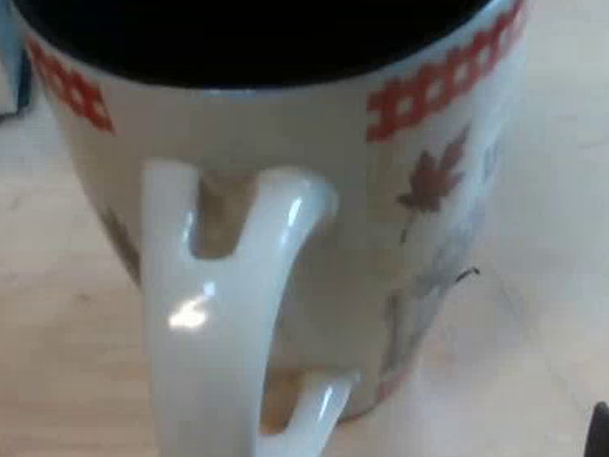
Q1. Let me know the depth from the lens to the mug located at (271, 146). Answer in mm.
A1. 143 millimetres

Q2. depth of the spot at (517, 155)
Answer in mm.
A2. 275 millimetres

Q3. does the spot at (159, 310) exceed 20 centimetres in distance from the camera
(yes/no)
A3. No

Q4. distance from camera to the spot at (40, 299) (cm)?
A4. 24.9 centimetres

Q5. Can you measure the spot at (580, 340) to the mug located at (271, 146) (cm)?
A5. 11.3 centimetres

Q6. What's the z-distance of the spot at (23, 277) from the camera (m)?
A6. 0.255 metres

